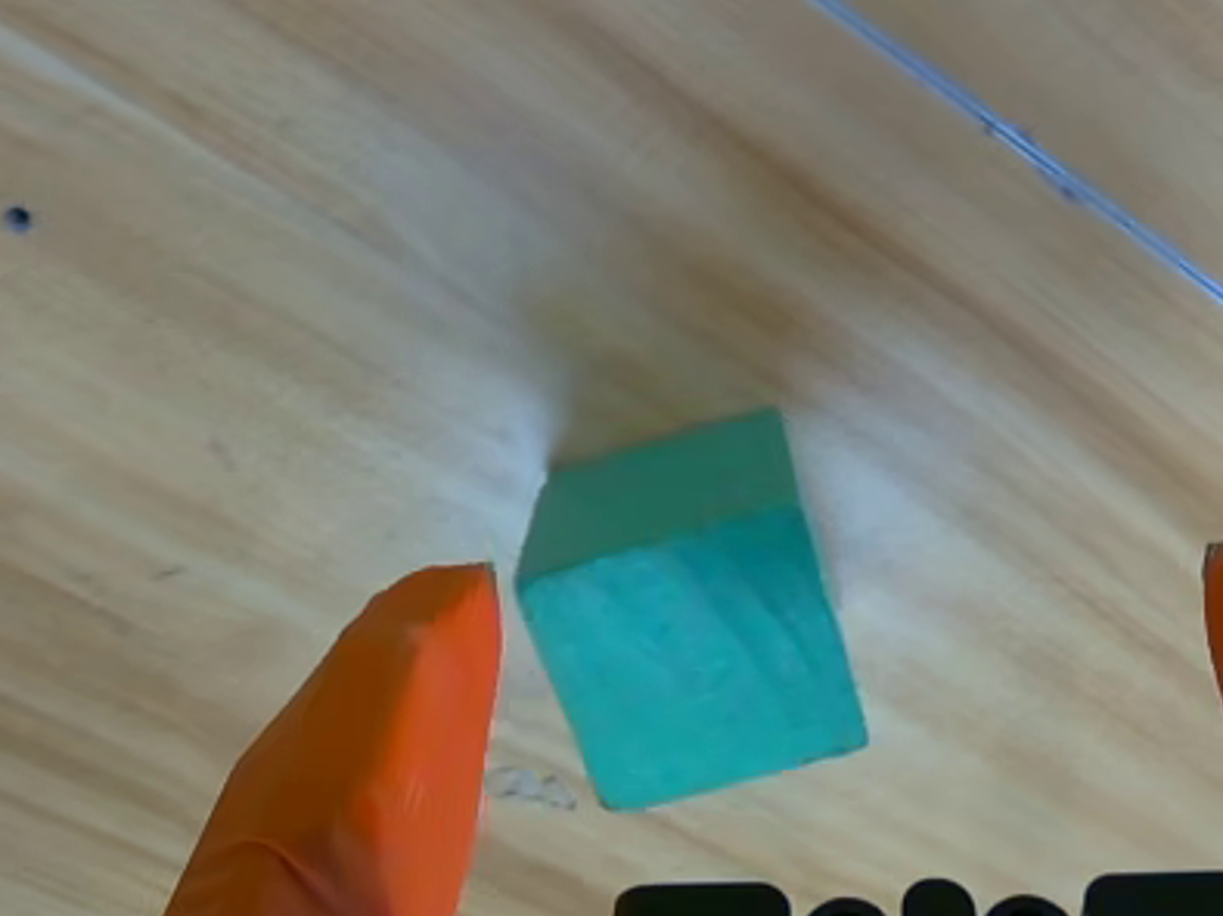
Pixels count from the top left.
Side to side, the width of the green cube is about 40 mm.
